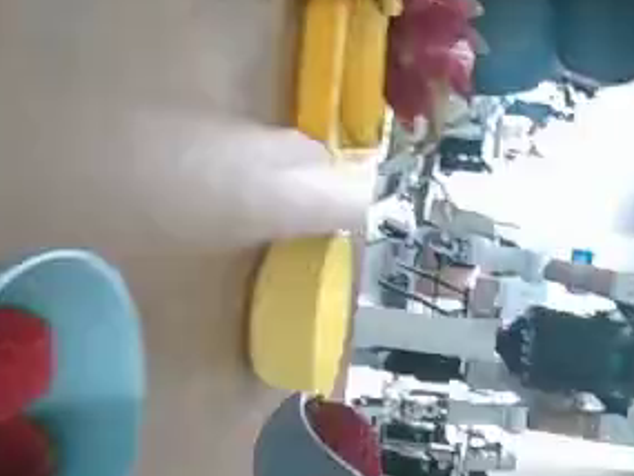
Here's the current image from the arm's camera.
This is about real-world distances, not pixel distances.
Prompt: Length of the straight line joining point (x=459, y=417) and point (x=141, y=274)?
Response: approx. 2311 millimeters

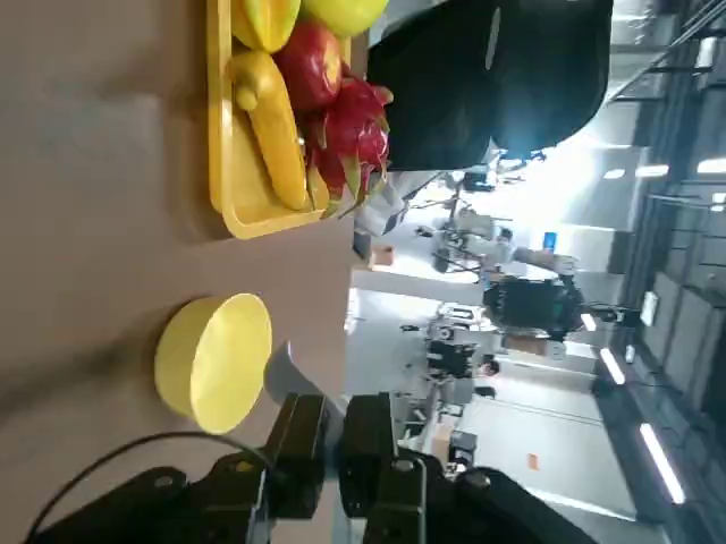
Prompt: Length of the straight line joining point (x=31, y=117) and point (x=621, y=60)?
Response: approx. 6875 millimeters

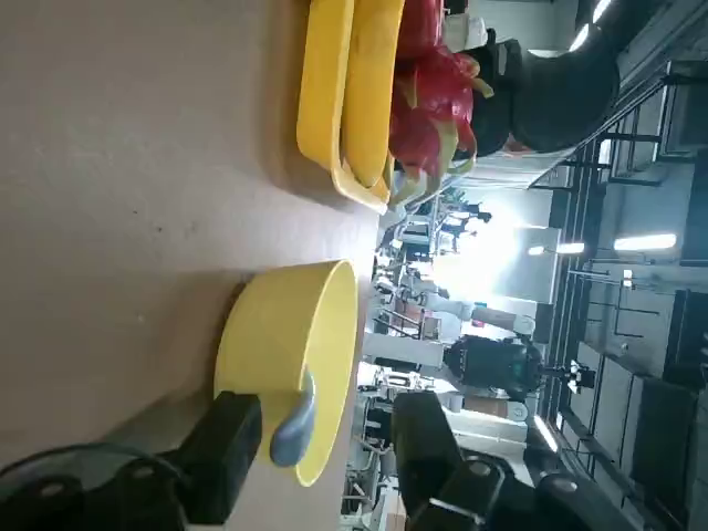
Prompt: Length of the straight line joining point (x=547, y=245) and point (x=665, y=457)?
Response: approx. 3015 millimeters

